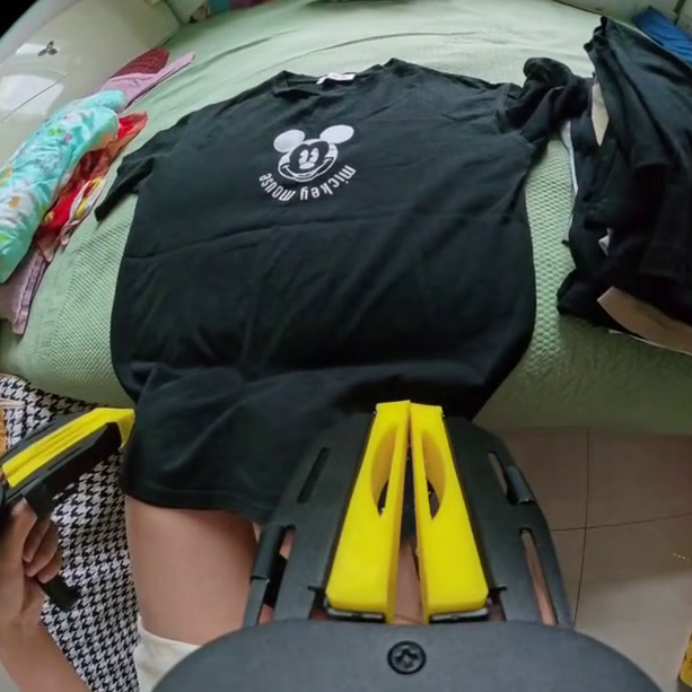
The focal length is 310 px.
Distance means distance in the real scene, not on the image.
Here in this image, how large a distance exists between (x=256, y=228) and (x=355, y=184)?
144 millimetres

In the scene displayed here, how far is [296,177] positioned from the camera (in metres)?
0.447

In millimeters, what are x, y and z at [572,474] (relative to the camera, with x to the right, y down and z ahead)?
(633, 343, 676)

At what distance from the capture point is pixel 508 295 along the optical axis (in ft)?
1.028

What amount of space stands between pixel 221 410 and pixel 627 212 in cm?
43.4

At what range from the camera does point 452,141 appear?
0.403 metres

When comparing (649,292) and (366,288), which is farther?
(366,288)

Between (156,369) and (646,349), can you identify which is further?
(156,369)

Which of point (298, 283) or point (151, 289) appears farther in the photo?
point (151, 289)

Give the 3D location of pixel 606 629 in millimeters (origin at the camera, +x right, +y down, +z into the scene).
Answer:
(759, 834, 453)

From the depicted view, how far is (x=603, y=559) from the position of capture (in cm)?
55.3

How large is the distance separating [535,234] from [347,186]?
25.2cm

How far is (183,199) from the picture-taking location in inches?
19.38

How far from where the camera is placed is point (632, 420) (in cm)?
28.9

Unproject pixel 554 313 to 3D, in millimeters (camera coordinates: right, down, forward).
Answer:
(222, -46, 296)

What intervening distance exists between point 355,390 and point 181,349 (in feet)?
0.860

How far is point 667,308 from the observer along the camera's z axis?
0.180 meters

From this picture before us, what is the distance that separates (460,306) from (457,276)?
3.6cm

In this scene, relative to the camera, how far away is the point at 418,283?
0.344 metres

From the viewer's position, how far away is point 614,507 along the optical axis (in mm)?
601

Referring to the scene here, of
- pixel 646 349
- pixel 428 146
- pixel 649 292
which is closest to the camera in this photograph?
pixel 649 292

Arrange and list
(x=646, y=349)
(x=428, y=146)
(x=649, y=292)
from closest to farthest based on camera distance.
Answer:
(x=649, y=292)
(x=646, y=349)
(x=428, y=146)

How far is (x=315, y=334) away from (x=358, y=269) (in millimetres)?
89
